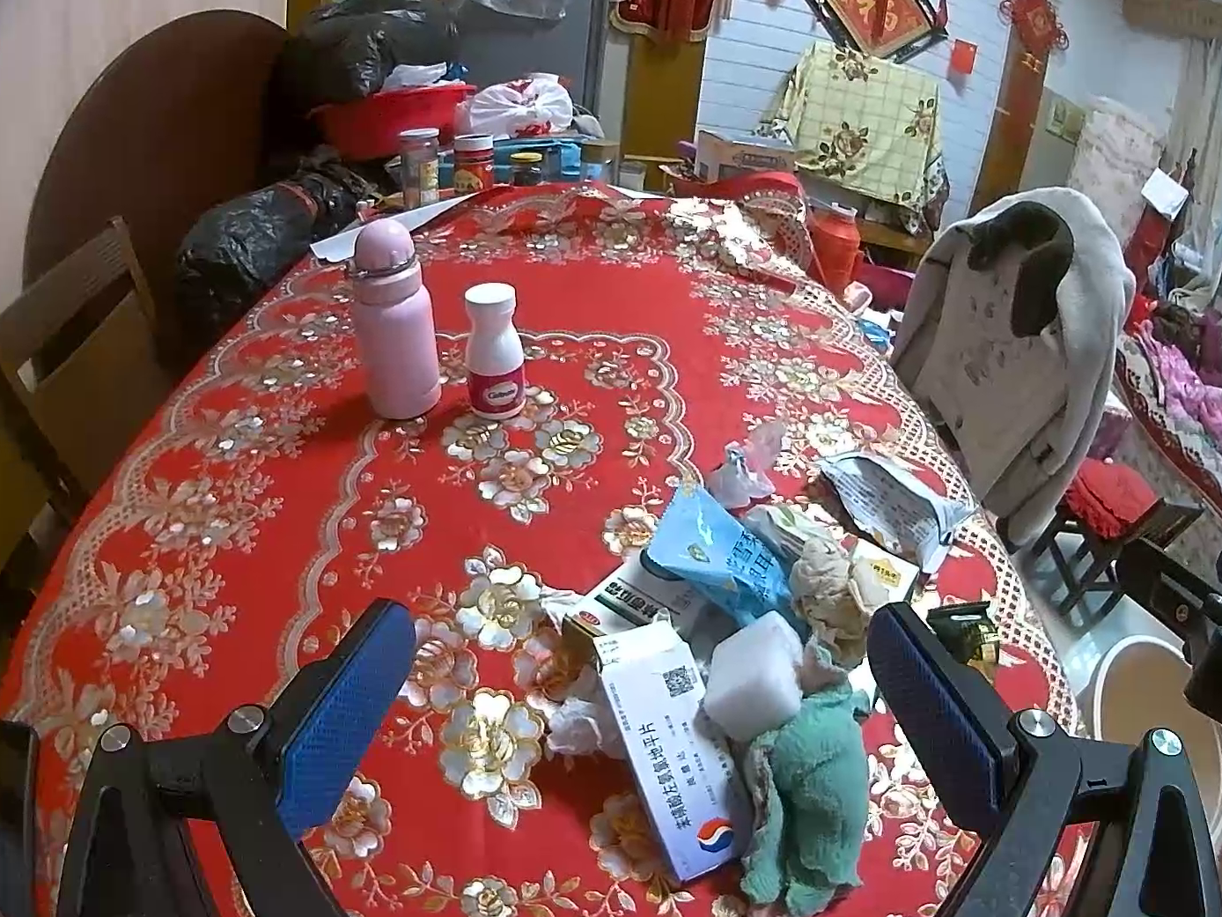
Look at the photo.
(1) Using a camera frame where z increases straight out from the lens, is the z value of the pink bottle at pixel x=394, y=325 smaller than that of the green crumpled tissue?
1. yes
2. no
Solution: 2.
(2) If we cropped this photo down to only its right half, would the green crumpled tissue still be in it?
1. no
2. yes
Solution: 2.
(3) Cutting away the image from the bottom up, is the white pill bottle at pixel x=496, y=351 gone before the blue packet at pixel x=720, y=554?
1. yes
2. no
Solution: 2.
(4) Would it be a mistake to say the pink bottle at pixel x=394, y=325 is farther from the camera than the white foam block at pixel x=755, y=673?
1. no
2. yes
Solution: 1.
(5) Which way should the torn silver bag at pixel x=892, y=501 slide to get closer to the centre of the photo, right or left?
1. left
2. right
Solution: 1.
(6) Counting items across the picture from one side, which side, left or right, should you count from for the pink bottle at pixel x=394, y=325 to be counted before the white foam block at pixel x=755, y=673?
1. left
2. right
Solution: 1.
